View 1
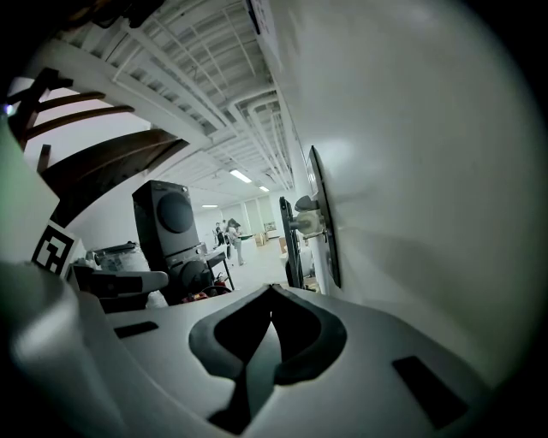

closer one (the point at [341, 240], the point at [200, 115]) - the point at [341, 240]
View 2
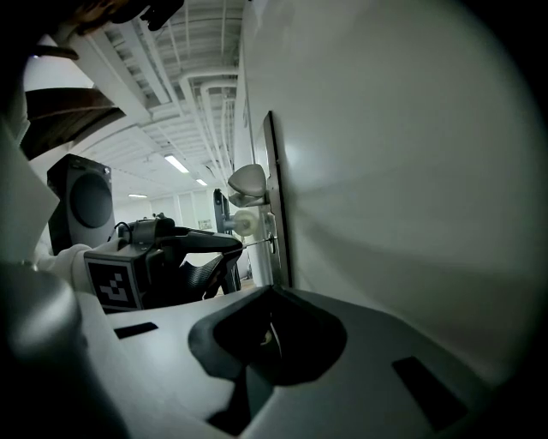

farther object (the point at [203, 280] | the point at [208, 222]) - the point at [208, 222]
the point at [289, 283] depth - 0.20 m
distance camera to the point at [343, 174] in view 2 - 0.08 m
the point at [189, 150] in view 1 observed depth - 1.69 m
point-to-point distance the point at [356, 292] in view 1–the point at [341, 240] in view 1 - 0.09 m
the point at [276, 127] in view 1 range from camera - 1.71 m
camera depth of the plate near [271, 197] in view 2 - 0.18 m
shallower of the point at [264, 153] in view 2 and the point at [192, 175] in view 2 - the point at [264, 153] in view 2
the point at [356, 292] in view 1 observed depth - 0.18 m
